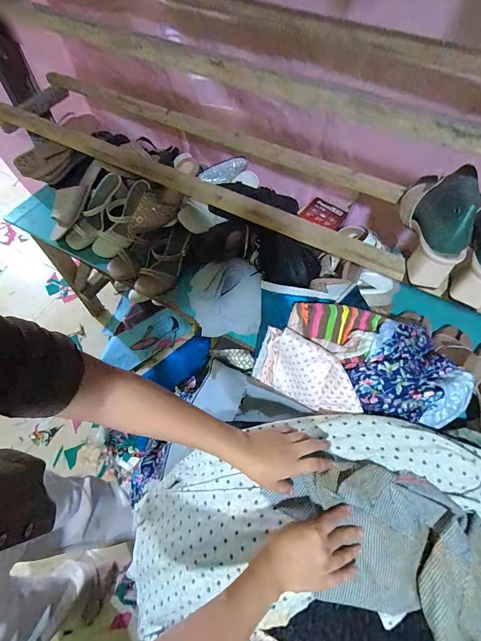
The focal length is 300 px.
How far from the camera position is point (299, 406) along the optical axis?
58.7cm

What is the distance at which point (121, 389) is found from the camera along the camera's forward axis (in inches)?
13.77

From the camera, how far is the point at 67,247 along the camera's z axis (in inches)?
31.83

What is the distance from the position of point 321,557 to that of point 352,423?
206 mm

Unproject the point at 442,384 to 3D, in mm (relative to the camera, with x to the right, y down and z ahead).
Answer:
(343, 109, 514)

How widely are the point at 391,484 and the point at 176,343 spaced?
1009 millimetres

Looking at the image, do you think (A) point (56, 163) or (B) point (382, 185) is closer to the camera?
(B) point (382, 185)

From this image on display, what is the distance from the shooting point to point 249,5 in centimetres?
50.8

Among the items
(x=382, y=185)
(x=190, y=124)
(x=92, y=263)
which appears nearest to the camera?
(x=382, y=185)

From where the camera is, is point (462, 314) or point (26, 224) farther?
point (26, 224)

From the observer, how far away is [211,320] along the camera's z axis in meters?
0.683

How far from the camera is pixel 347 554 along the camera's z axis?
0.418m

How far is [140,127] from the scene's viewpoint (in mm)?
828

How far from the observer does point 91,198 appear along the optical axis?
2.793 feet

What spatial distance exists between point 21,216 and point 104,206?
27.8 cm

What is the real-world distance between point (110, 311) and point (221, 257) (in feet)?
2.991

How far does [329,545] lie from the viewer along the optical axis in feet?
1.312

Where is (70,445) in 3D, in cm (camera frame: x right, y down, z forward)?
(-62.6, 46.1, 111.8)

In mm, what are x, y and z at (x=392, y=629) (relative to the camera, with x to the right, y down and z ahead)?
(214, 435, 427)

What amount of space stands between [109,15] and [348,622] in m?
1.209

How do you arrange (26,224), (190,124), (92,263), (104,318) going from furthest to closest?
(104,318) → (26,224) → (92,263) → (190,124)

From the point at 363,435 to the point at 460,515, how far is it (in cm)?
17.4

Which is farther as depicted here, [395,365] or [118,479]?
[118,479]
